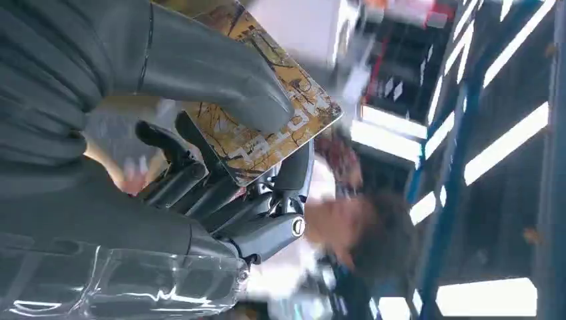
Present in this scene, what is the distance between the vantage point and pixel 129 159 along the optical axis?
0.543 metres

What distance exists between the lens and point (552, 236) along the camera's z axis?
72.38 inches
